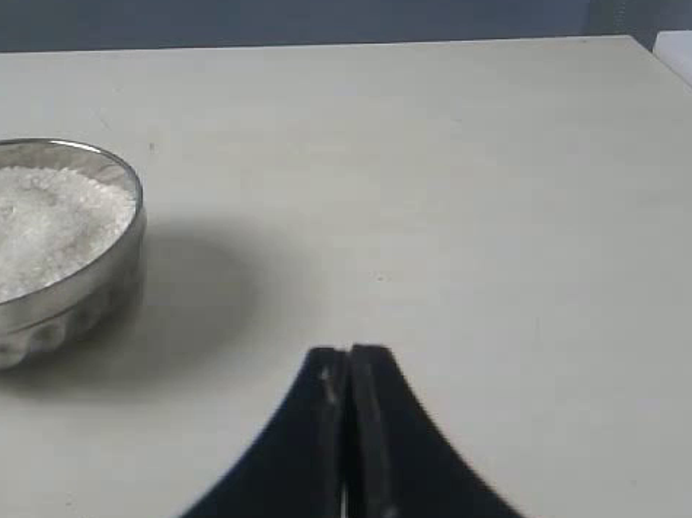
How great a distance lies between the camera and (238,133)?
1.747 feet

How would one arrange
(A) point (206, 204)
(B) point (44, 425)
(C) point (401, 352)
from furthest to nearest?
(A) point (206, 204) > (C) point (401, 352) > (B) point (44, 425)

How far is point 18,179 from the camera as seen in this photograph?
382mm

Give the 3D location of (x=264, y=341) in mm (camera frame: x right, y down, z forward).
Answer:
(-41, 41, 369)

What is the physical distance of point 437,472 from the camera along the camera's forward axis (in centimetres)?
8.1

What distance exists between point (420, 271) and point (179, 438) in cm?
16.1

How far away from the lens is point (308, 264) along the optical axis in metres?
0.416

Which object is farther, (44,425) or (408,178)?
(408,178)

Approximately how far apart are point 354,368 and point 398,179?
1.268 feet

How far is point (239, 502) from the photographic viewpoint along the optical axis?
0.074m

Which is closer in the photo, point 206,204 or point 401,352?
point 401,352

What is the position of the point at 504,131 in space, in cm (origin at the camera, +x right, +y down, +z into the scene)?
(12.1, -9.7, 53.9)

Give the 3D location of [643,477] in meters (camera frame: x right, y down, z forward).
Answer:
(0.125, 0.092, 0.312)

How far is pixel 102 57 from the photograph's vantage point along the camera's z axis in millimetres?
634

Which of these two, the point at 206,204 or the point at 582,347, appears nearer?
the point at 582,347

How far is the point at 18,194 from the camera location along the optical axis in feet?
1.210

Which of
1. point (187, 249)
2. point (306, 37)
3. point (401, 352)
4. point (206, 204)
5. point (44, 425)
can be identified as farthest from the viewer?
point (306, 37)

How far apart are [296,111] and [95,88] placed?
0.561 feet

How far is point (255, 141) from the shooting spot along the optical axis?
52.3 cm

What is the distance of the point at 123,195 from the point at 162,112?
20.4cm

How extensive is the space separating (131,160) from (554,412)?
0.326m

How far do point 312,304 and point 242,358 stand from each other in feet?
0.168

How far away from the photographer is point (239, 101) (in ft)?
1.885
